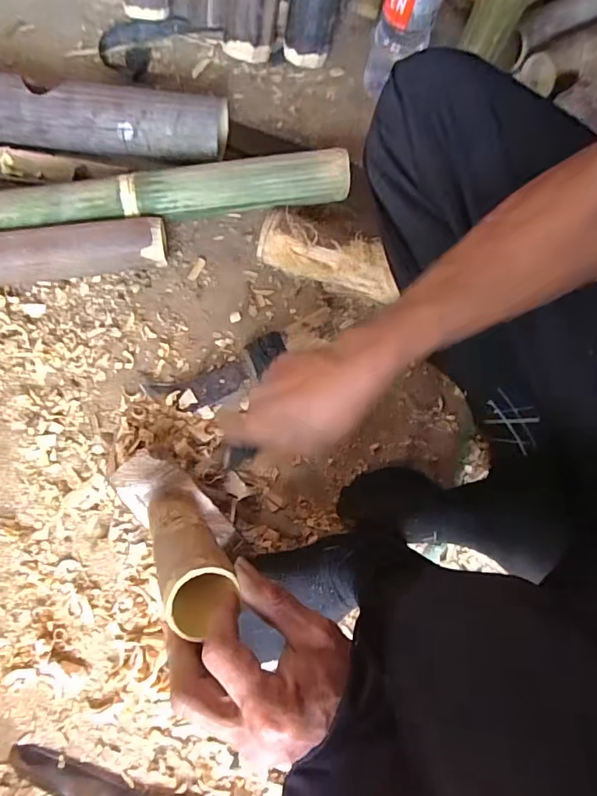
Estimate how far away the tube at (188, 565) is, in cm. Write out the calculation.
Edges: (174, 487), (203, 643)
Real size ≈ 13.0 cm
Size in pixels = √((203 − 174)² + (643 − 487)²) = 159 px
Focal length ≈ 500 px
Distance from the camera = focal length × real size ÷ size in pixels = 500 × 13.0 ÷ 159 = 40.9 cm
